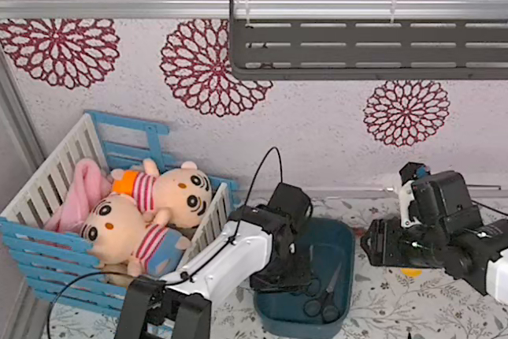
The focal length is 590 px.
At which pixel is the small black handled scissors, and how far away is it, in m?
(329, 312), 1.048 m
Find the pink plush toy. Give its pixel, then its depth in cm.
(92, 187), 105.9 cm
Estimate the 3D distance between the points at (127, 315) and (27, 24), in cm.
64.1
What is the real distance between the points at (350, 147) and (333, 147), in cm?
3.7
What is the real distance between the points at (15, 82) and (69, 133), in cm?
13.8
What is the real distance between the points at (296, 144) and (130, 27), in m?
0.382
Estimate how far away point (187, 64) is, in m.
1.068
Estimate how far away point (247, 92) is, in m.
1.114
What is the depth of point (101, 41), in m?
1.020
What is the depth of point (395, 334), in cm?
102.5
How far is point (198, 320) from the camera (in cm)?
60.2
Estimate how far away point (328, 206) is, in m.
1.225
